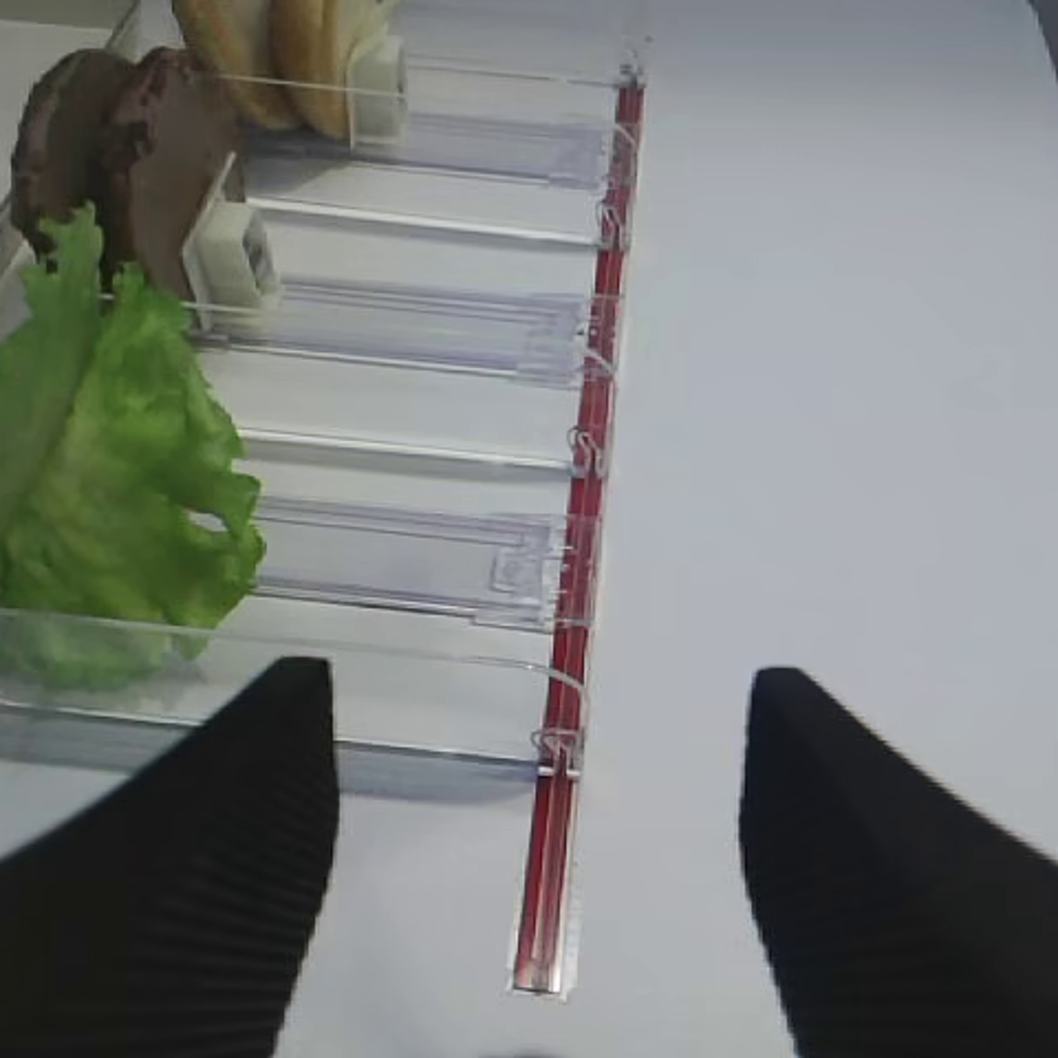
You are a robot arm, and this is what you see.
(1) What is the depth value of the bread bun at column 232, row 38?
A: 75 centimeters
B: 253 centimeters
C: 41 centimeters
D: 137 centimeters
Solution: C
